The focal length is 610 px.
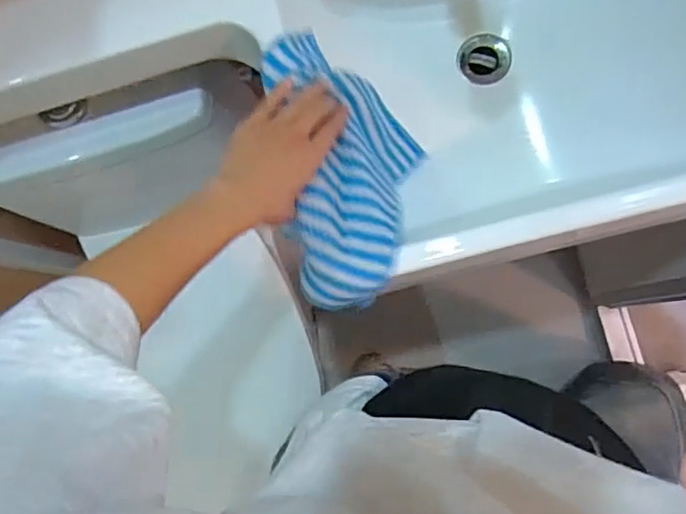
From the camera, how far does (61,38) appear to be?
686 mm

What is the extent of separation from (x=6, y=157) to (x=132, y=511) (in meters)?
0.629

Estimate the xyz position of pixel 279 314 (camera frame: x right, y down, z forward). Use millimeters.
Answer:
(-99, 91, 955)

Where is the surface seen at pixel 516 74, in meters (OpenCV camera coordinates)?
(0.196, -0.206, 0.700)

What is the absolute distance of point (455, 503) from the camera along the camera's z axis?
0.338m

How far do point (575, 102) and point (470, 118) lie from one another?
113 millimetres

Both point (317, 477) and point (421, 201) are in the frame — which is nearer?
point (317, 477)

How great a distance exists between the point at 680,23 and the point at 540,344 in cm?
86.4

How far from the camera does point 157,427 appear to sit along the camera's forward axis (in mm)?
322

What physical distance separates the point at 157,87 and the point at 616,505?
0.649 meters

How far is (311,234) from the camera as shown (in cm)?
55.6

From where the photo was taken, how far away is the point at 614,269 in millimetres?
1236

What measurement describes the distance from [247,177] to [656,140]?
0.412 meters

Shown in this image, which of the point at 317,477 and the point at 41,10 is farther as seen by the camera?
the point at 41,10

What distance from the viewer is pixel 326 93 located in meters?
0.590

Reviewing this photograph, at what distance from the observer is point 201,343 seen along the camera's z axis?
37.90 inches

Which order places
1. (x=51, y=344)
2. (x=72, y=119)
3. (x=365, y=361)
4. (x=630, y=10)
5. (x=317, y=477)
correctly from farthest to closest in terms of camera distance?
(x=365, y=361) → (x=72, y=119) → (x=630, y=10) → (x=317, y=477) → (x=51, y=344)

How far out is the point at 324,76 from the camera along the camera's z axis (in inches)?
23.22

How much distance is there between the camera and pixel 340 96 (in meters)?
0.607

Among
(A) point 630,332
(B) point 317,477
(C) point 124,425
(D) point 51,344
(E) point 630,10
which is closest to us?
(C) point 124,425

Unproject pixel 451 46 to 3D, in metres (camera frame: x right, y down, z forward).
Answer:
(0.124, -0.241, 0.711)

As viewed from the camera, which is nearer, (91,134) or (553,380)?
(91,134)

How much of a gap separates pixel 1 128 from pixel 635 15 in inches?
28.34
